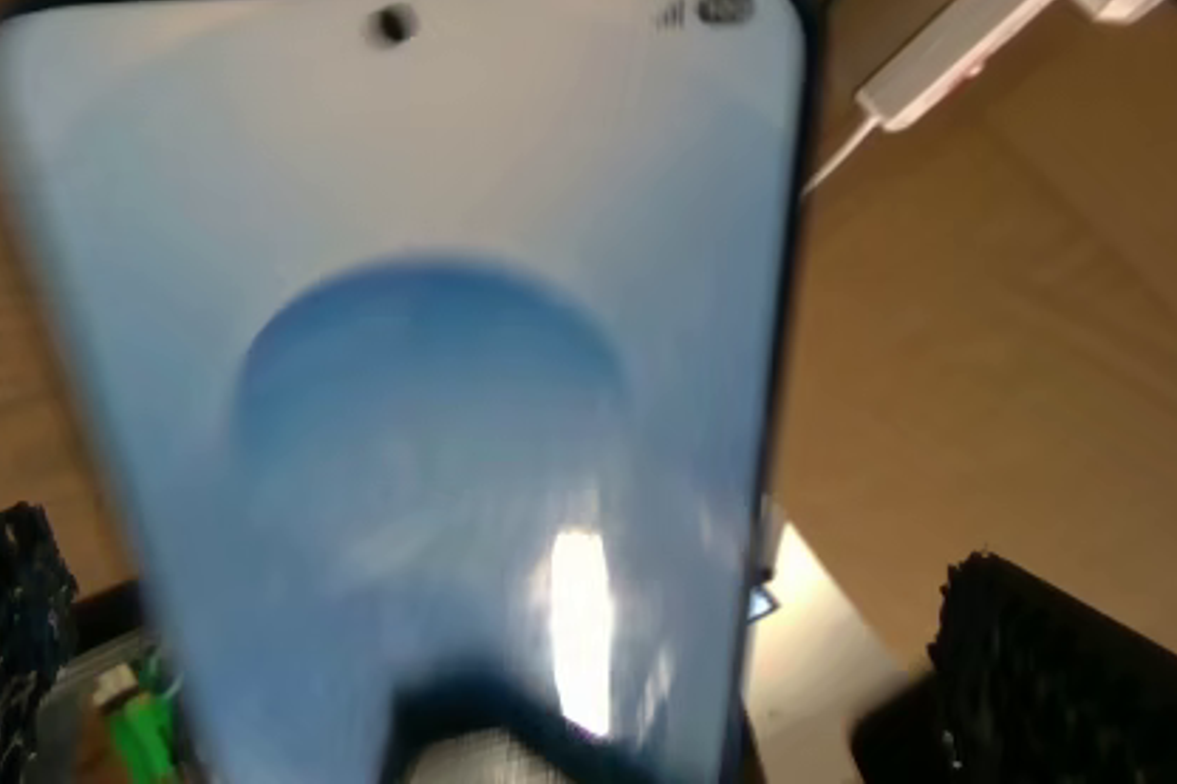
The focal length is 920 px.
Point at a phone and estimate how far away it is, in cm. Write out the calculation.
Position in the image: (397, 185)
Edge pixels: (68, 370), (773, 365)
Span in the image = √((773 − 68)² + (370 − 365)²) = 705 px
True span ≈ 7.4 cm
Depth = focal length × true span / span in the image = 920 × 7.4 / 705 = 9.7 cm
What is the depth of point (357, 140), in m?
0.087
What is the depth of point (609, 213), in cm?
9.1
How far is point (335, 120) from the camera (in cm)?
8.6
